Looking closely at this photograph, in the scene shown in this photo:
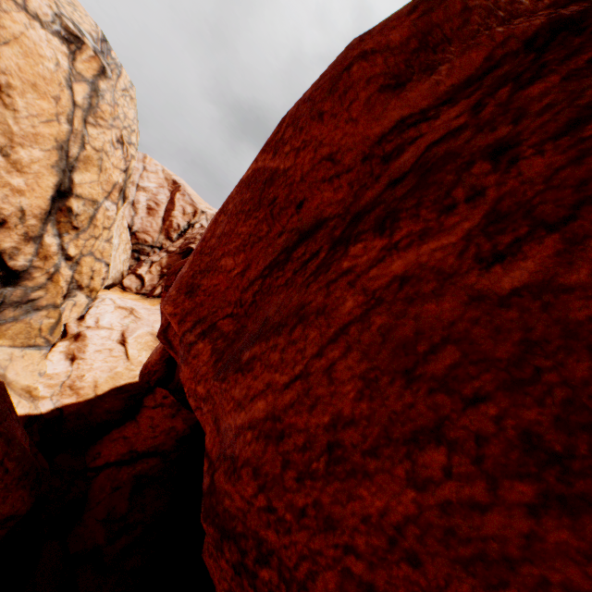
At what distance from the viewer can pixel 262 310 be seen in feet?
10.0

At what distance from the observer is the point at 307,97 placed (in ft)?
10.3

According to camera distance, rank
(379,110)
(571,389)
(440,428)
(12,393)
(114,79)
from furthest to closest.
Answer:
(114,79) → (12,393) → (379,110) → (440,428) → (571,389)

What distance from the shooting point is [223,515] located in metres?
2.38

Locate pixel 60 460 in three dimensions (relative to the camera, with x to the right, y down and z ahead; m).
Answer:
(-12.33, 8.60, 15.51)

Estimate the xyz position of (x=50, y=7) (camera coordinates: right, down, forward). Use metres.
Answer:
(-11.65, -13.67, 14.05)

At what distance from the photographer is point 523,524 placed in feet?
4.22

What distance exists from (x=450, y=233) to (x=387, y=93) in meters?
1.54

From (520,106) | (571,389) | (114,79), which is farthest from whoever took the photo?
(114,79)

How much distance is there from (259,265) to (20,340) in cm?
2068

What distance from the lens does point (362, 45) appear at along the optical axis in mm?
2734

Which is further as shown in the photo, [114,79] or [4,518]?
[114,79]

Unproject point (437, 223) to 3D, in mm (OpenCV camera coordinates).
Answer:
(984, -503, 2051)

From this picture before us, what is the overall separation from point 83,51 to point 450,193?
22179mm

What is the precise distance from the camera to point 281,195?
3.14m

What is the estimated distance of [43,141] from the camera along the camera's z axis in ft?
48.6

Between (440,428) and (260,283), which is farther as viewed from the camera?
(260,283)

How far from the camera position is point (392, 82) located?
2633 millimetres

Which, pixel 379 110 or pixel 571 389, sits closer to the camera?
pixel 571 389

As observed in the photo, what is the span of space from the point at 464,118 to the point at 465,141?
25 cm

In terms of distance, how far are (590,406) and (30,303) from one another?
22534 millimetres

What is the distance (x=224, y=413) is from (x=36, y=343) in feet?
68.0

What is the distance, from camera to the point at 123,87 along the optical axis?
2172 centimetres
